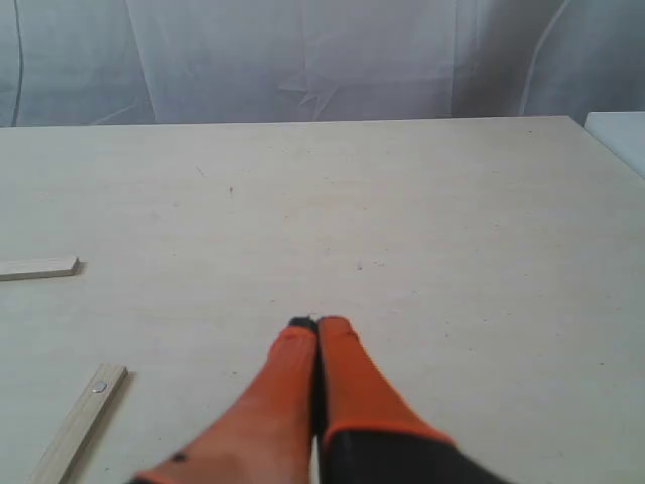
Operator: fingers to the holed stick at (78, 424) how far
(1) 9.7 in
(2) 4.5 in
Robot: (1)
